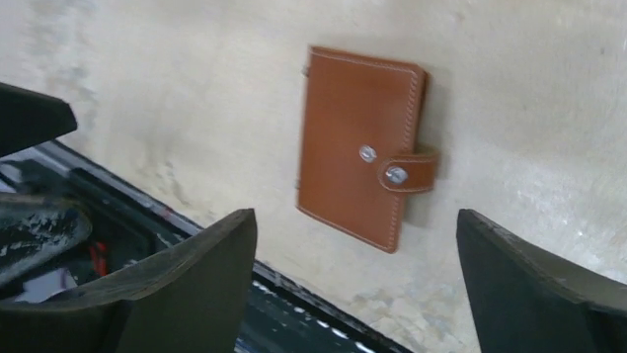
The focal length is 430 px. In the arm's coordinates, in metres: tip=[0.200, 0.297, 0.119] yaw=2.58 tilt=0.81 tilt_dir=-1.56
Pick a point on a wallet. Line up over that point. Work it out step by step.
Wallet: at (364, 168)
Where the gripper would land: (450, 169)
Gap right in the image ≈ -0.041 m
Gap up in the image ≈ 0.000 m
Image right, in the arm's axes = (cos(yaw), sin(yaw)) = (cos(2.58), sin(2.58)) = (-0.846, 0.533)
Image up, in the arm's axes = (-sin(yaw), cos(yaw)) = (-0.533, -0.846)
Move = gap right × image right + gap up × image up = -0.041 × (-0.846, 0.533) + 0.000 × (-0.533, -0.846) = (0.035, -0.022) m
New position = tip + move = (0.200, 0.297) + (0.035, -0.022) = (0.235, 0.275) m
Length of the move = √(0.035² + (-0.022)²) = 0.041 m
Lined up before moving (within 0.02 m)? 0.041 ≥ 0.02, so no
